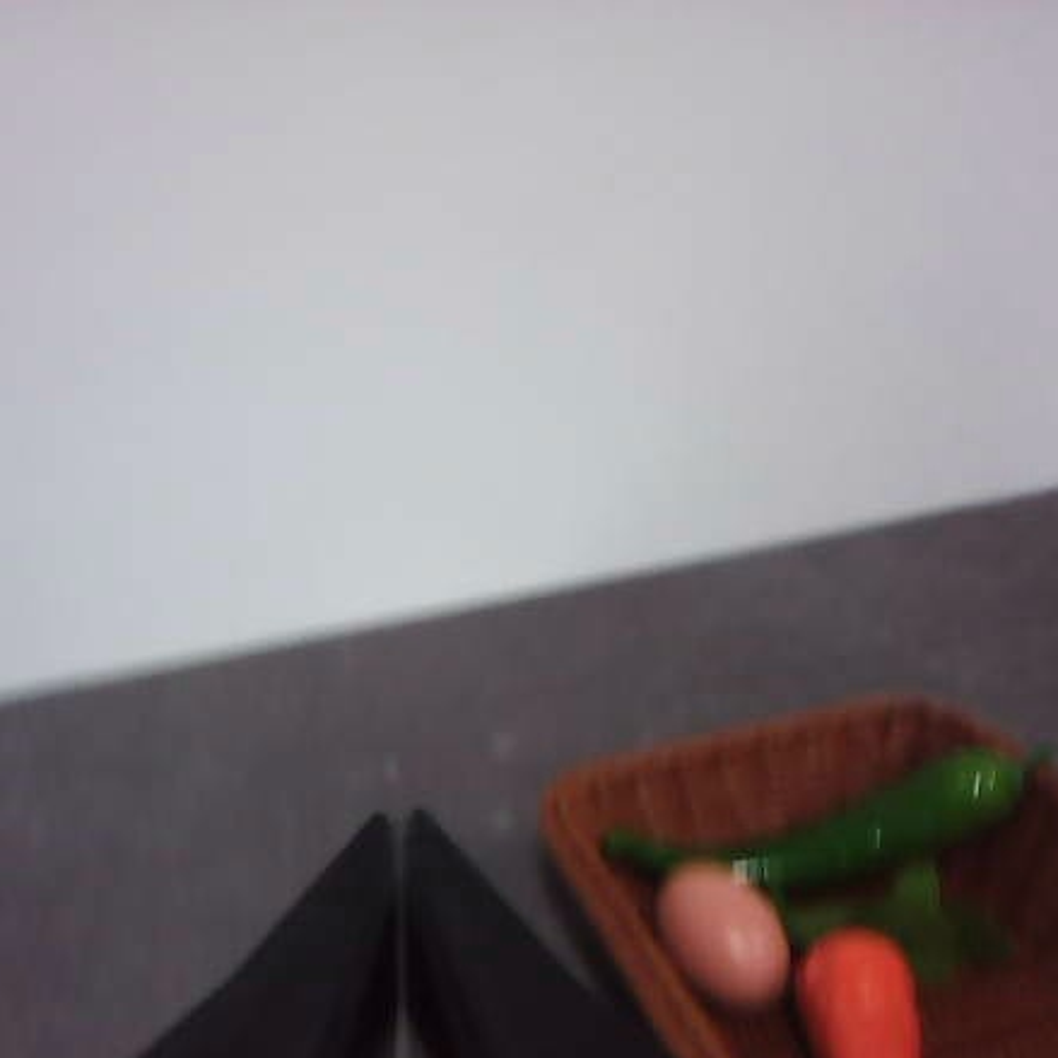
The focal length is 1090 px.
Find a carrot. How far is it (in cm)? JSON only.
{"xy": [856, 1001], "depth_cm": 36.1}
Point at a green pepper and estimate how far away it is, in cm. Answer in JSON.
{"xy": [965, 789], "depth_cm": 43.4}
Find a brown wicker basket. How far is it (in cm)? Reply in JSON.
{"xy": [1039, 1042], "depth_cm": 37.9}
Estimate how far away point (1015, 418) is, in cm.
84.1
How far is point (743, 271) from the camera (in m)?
0.765
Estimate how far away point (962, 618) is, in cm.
69.0
